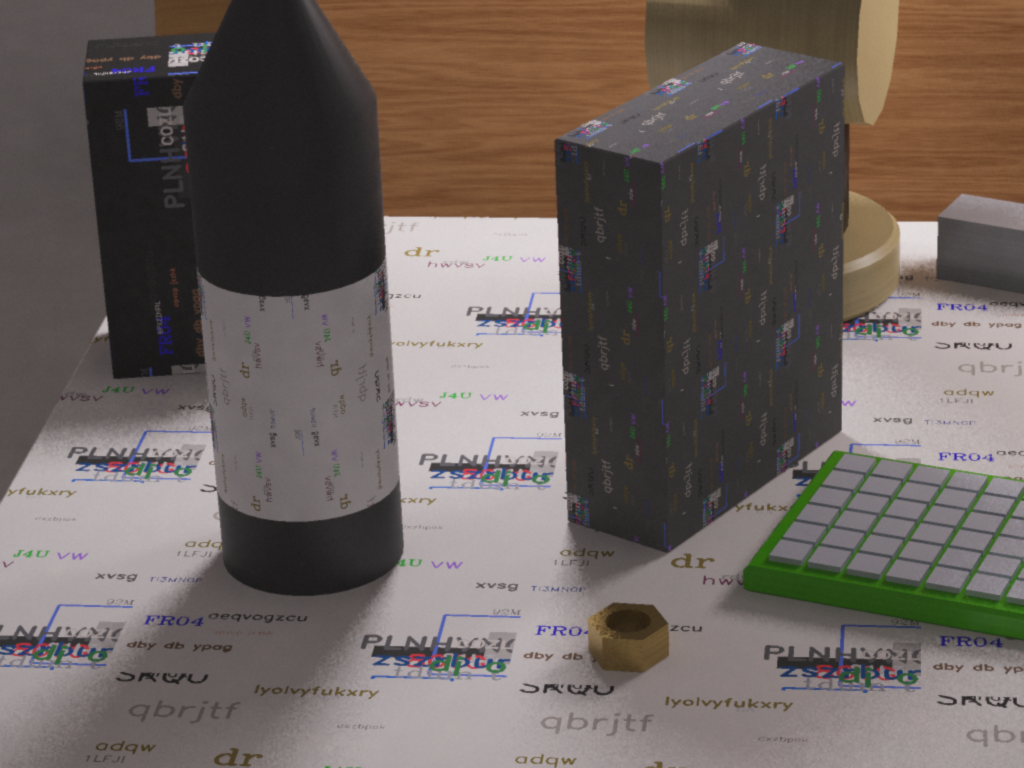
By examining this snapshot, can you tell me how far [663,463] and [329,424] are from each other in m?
0.162

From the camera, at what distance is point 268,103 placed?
1375 millimetres

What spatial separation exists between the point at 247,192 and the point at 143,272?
298mm

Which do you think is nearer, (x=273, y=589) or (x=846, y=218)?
(x=273, y=589)

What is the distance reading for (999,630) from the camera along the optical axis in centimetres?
141.2

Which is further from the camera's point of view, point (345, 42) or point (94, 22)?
point (94, 22)

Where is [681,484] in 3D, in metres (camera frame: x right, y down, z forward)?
(0.081, 0.048, 1.492)

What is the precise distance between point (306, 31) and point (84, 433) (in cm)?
34.5

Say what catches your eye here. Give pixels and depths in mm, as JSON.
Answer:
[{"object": "box", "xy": [701, 291], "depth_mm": 1465}]

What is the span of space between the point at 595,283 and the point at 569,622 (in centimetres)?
15.9

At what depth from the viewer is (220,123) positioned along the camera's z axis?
4.531 ft

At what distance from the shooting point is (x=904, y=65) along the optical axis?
2.142 m

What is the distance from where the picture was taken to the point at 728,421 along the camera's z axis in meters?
1.513

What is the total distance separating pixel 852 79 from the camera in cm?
166.1

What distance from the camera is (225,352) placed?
1.433 m

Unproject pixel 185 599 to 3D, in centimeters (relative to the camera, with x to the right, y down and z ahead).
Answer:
(-15.5, 10.2, 147.6)

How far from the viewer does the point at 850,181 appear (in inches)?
85.99
